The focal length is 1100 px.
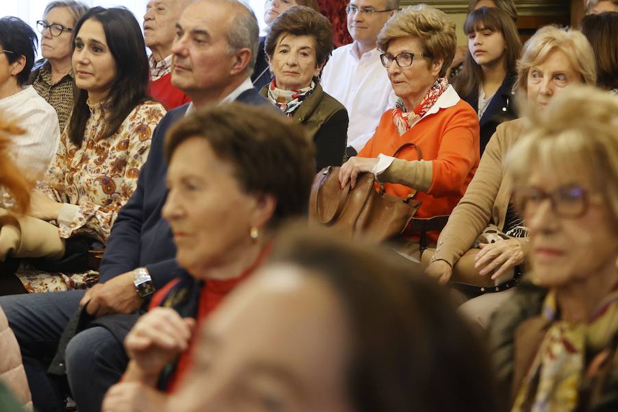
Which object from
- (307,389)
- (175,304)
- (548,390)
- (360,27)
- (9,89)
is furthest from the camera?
(360,27)

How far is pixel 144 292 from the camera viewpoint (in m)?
2.96

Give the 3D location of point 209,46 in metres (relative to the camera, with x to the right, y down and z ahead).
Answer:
(-0.31, -0.50, 3.43)

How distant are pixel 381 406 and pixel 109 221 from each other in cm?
273

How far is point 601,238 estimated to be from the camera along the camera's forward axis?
1.80 metres

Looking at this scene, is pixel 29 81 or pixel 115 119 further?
pixel 29 81

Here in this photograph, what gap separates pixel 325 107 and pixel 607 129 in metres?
2.40

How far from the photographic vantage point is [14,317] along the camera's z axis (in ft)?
10.6

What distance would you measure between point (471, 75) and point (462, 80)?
56 millimetres

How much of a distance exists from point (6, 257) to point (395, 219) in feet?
3.96

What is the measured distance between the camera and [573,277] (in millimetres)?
1813

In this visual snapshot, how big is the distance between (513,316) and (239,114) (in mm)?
651

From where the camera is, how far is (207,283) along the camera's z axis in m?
2.17

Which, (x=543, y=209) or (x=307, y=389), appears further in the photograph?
(x=543, y=209)

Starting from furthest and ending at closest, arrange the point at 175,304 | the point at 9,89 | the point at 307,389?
the point at 9,89
the point at 175,304
the point at 307,389

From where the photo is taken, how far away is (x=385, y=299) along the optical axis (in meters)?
0.89

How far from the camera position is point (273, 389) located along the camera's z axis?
0.85 metres

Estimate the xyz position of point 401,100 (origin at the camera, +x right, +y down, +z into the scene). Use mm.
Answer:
(342, -390, 4064)

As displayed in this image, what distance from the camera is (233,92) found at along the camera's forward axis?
348 cm

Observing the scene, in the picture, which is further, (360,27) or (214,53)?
(360,27)

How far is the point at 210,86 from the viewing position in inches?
136

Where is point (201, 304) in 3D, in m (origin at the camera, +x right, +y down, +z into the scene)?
(-0.21, 0.19, 2.16)

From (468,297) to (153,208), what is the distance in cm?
103
